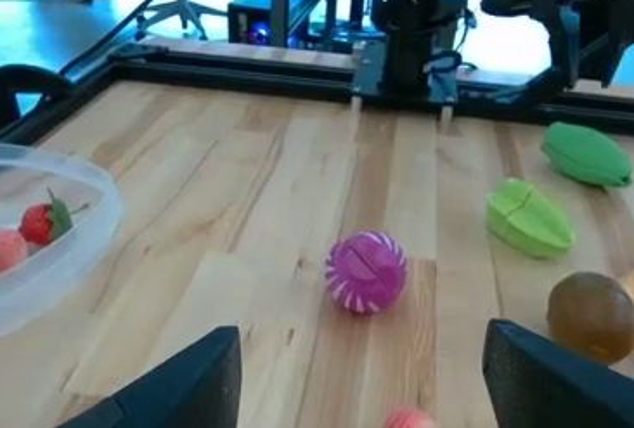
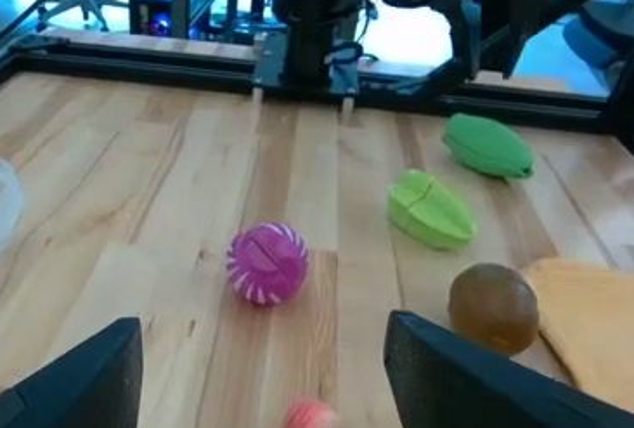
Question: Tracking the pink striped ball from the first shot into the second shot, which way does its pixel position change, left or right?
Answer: left

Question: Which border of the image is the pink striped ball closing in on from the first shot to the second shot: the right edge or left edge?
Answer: left edge

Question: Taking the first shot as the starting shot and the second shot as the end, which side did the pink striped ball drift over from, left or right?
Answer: right

